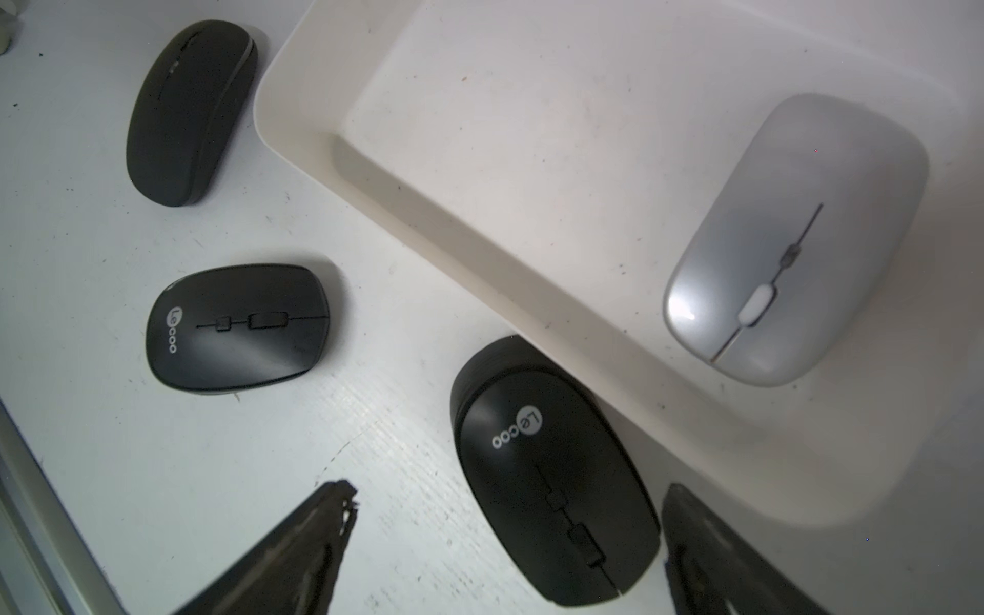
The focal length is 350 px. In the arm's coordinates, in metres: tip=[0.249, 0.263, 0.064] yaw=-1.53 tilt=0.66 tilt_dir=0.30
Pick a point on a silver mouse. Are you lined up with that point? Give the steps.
Silver mouse: at (780, 267)
Going straight down, the gripper lands at: (512, 472)
Gap right in the picture ≈ 0.099 m
Gap up in the picture ≈ 0.069 m
Picture right, in the arm's axes = (cos(yaw), sin(yaw)) = (cos(-1.53), sin(-1.53)) = (0.041, -0.999)
Picture up, in the arm's axes = (-sin(yaw), cos(yaw)) = (0.999, 0.041)
Move = gap right × picture right + gap up × picture up = 0.099 × (0.041, -0.999) + 0.069 × (0.999, 0.041) = (0.073, -0.096) m
New position = tip + move = (0.249, 0.263) + (0.073, -0.096) = (0.322, 0.167) m
Length of the move = √(0.073² + (-0.096)²) = 0.121 m
Lined up (within 0.02 m)? 0.121 ≥ 0.02, so no
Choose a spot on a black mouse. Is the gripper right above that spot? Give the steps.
Black mouse: at (555, 483)
Going straight down, the gripper lands at: (512, 472)
Gap right in the picture ≈ 0.015 m
Gap up in the picture ≈ -0.003 m
Picture right, in the arm's axes = (cos(yaw), sin(yaw)) = (cos(-1.53), sin(-1.53)) = (0.041, -0.999)
Picture up, in the arm's axes = (-sin(yaw), cos(yaw)) = (0.999, 0.041)
Move = gap right × picture right + gap up × picture up = 0.015 × (0.041, -0.999) + (-0.003) × (0.999, 0.041) = (-0.002, -0.015) m
New position = tip + move = (0.249, 0.263) + (-0.002, -0.015) = (0.247, 0.248) m
Length of the move = √((-0.002)² + (-0.015)²) = 0.015 m
Lined up (within 0.02 m)? 0.015 < 0.02, so yes
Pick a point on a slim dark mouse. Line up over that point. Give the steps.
Slim dark mouse: at (237, 325)
Going straight down, the gripper lands at: (512, 472)
Gap right in the picture ≈ -0.128 m
Gap up in the picture ≈ 0.052 m
Picture right, in the arm's axes = (cos(yaw), sin(yaw)) = (cos(-1.53), sin(-1.53)) = (0.041, -0.999)
Picture up, in the arm's axes = (-sin(yaw), cos(yaw)) = (0.999, 0.041)
Move = gap right × picture right + gap up × picture up = -0.128 × (0.041, -0.999) + 0.052 × (0.999, 0.041) = (0.047, 0.130) m
New position = tip + move = (0.249, 0.263) + (0.047, 0.130) = (0.296, 0.393) m
Length of the move = √(0.047² + 0.130²) = 0.138 m
Lined up already (within 0.02 m)? 0.138 ≥ 0.02, so no
